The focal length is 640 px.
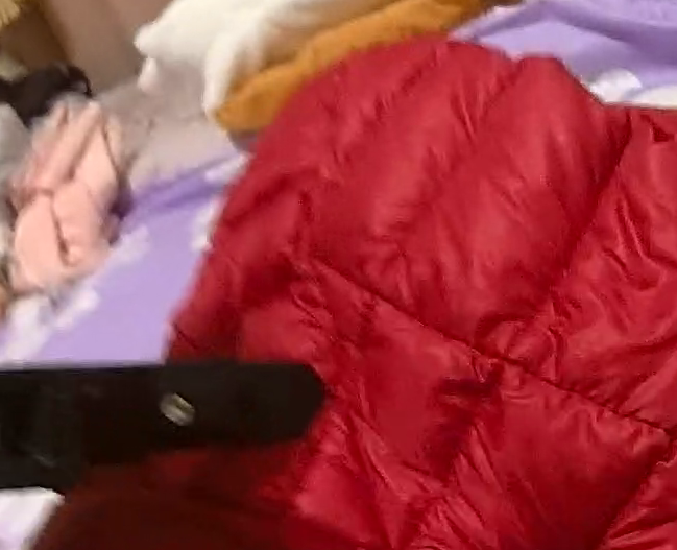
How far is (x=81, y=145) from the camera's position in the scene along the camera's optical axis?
83.8cm

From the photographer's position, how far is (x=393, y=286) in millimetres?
128

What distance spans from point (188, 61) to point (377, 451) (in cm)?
67.7

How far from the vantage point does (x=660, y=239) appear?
0.107 metres

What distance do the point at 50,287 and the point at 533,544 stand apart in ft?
2.607

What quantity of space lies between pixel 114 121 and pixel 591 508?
90.9cm

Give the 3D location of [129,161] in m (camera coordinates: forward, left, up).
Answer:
(0.876, 0.302, 0.171)

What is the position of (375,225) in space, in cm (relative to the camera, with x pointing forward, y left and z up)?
(13.3, -0.7, 1.0)

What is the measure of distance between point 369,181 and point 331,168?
0.015 m

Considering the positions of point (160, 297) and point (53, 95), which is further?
point (53, 95)

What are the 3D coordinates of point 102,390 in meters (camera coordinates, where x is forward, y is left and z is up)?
(0.109, 0.043, -0.018)

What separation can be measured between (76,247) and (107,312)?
0.757 ft

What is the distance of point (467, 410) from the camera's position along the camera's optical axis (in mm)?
116

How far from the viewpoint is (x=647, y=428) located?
98 mm

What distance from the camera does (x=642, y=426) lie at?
0.099 meters

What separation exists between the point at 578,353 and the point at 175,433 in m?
0.076

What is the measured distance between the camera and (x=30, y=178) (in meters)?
0.809

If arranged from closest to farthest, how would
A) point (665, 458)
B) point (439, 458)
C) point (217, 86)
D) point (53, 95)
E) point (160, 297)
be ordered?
point (665, 458), point (439, 458), point (160, 297), point (217, 86), point (53, 95)

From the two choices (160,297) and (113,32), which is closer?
(160,297)

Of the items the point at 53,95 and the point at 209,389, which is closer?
the point at 209,389

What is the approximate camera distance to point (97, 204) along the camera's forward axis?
31.65 inches

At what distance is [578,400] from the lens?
0.344 feet

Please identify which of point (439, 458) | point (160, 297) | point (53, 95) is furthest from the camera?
point (53, 95)
